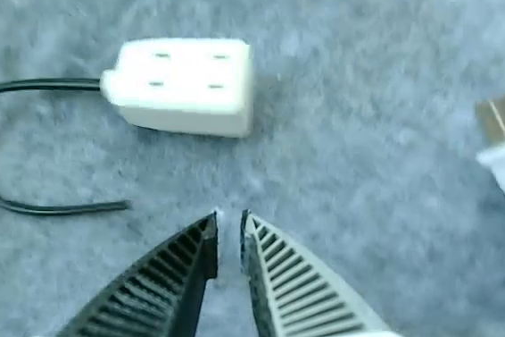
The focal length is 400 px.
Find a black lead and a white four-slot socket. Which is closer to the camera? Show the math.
Black lead: pixel (27, 85), depth ≈ 17.1 cm
White four-slot socket: pixel (184, 87), depth ≈ 14.4 cm
Compare the depths: 14.4 < 17.1
Closer to the camera: white four-slot socket
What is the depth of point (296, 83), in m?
0.158
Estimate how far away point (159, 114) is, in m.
0.149
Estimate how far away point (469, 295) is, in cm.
13.8
